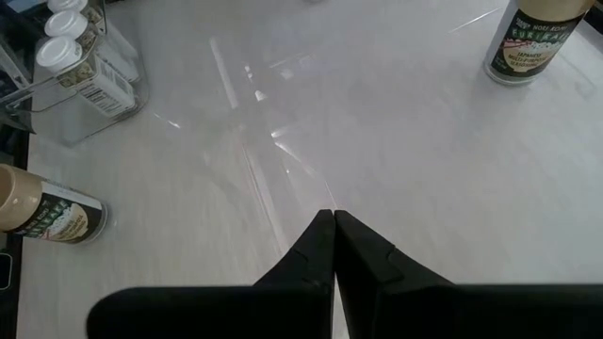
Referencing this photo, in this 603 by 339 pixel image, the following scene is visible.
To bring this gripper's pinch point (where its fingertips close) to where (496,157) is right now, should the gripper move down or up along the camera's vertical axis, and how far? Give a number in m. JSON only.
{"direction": "up", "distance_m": 0.032}

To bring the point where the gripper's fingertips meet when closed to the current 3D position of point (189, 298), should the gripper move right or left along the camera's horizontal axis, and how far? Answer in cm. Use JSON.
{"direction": "left", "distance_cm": 2.3}

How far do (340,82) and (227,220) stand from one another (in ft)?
0.70

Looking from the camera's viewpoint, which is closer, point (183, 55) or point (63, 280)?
point (63, 280)

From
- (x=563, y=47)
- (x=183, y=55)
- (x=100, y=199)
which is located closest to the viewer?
(x=563, y=47)

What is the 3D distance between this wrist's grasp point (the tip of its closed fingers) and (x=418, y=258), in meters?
0.20

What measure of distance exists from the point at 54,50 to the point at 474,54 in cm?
48.1

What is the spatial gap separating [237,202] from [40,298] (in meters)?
0.25

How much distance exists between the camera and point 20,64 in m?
0.50

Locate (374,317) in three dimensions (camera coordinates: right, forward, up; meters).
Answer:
(0.014, 0.061, -0.030)

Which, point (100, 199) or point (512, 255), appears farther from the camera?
point (100, 199)

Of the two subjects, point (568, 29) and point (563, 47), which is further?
point (563, 47)

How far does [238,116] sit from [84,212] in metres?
0.20

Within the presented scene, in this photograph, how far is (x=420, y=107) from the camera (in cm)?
33.9

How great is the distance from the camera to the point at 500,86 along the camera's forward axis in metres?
0.33

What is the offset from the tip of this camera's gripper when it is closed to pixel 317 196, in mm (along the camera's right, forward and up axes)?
(3, 213, -8)

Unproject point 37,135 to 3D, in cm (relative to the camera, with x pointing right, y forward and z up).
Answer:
(-40.0, 45.2, 5.4)

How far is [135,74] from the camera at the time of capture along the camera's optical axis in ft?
1.44

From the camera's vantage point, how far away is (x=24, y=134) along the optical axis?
1.508 feet

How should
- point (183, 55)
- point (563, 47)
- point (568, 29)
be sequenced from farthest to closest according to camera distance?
1. point (183, 55)
2. point (563, 47)
3. point (568, 29)

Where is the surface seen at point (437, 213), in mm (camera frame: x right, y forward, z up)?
(128, 291, -41)

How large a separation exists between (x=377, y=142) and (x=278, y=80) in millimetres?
156

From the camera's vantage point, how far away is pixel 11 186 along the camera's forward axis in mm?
268

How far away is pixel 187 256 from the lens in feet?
1.07

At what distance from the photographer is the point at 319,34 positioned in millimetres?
414

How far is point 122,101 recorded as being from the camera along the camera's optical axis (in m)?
0.40

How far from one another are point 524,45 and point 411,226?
0.20 m
